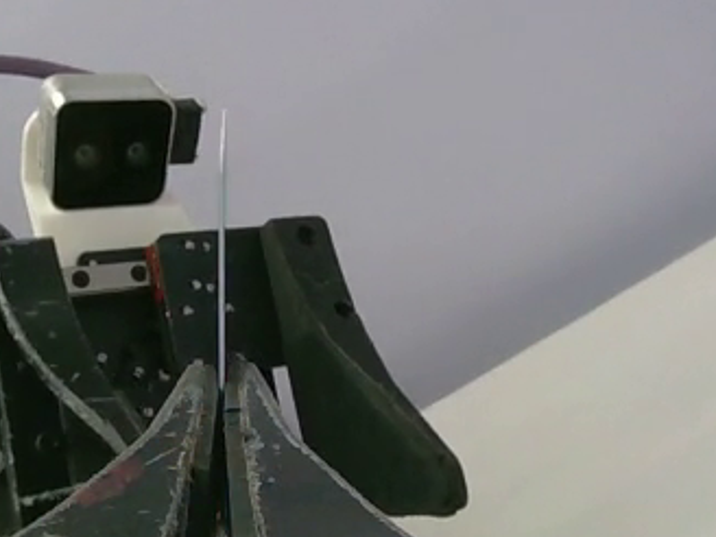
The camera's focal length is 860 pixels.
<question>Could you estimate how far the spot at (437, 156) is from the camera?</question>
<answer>Close to 78.4 centimeters.</answer>
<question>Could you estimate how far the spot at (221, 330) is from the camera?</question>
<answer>Close to 27.0 centimeters.</answer>
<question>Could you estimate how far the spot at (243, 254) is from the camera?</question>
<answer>Close to 29.1 centimeters.</answer>
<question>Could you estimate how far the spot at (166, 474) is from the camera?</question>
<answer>Close to 9.2 centimeters.</answer>
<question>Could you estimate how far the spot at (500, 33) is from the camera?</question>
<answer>Close to 76.1 centimeters.</answer>
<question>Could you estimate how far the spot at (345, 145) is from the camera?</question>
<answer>Close to 76.5 centimeters.</answer>
